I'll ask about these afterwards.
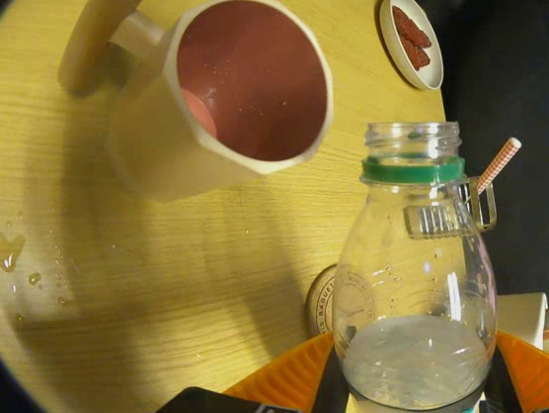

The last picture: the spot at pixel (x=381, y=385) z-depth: 8.9 centimetres.
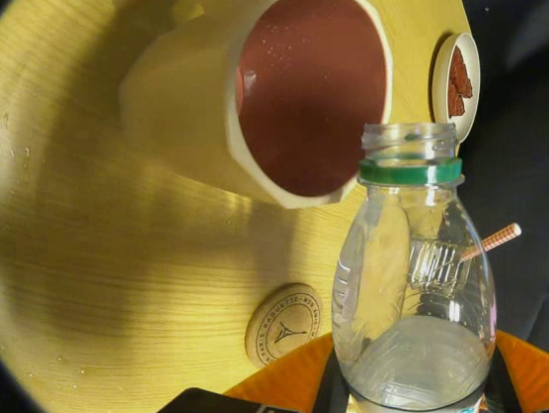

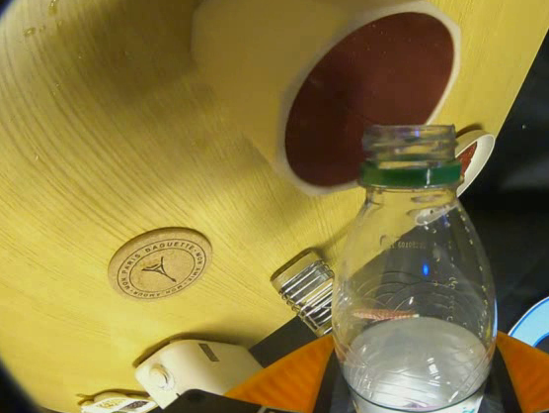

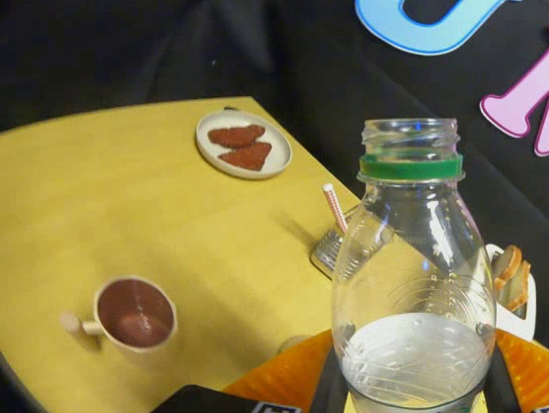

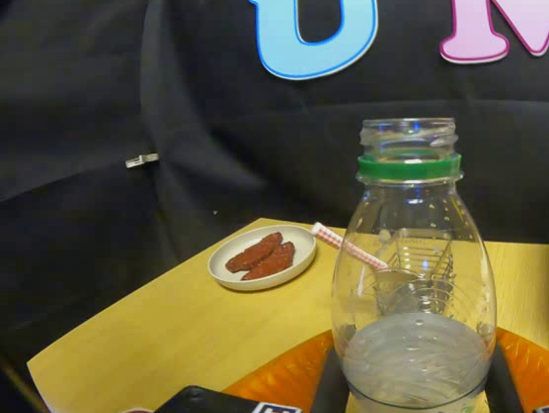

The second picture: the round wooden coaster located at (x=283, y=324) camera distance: 25.9 centimetres.
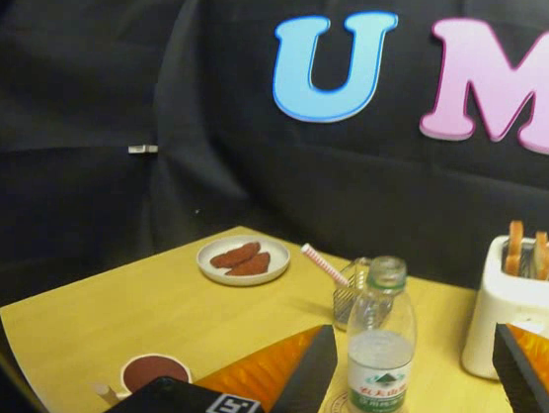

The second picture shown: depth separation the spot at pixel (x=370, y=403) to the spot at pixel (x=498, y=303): 38.8 centimetres.
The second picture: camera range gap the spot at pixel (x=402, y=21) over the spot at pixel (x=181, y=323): 13.5 centimetres.
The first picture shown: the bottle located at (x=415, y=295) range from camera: 8.2 centimetres.
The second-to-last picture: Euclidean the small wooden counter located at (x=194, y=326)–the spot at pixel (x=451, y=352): 43.9 centimetres.
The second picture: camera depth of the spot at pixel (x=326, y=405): 8.3 centimetres.
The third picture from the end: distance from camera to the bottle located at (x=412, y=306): 8.2 centimetres.
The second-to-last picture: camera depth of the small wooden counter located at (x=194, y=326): 44.9 centimetres.
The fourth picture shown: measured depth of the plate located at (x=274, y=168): 65.8 centimetres.
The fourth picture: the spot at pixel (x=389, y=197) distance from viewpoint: 8.8 centimetres.
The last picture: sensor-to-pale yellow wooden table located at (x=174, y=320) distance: 51.1 centimetres.
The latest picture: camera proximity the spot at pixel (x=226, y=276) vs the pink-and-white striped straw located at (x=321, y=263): The pink-and-white striped straw located at (x=321, y=263).
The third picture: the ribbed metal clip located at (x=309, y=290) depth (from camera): 37.6 centimetres.
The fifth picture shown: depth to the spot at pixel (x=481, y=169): 44.0 centimetres.
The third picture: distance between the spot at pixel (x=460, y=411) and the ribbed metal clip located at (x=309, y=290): 29.7 centimetres.
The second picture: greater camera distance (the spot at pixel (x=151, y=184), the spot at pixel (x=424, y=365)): The spot at pixel (x=151, y=184).
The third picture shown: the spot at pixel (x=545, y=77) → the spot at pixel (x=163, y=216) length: 102.5 centimetres.
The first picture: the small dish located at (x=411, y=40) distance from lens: 47.0 centimetres.
